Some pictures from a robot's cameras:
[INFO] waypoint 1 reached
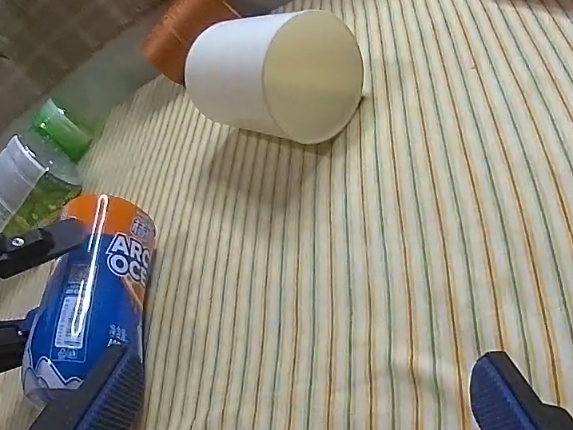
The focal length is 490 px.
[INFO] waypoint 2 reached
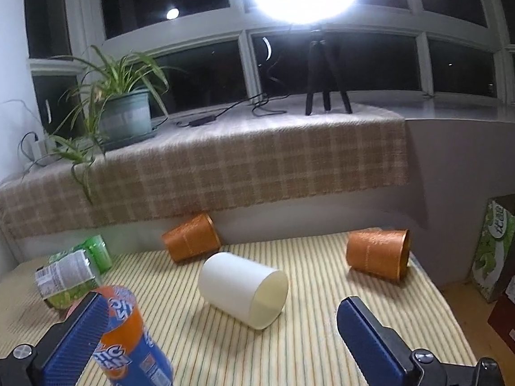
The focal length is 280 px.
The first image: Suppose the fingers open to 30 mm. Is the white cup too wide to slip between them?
Yes.
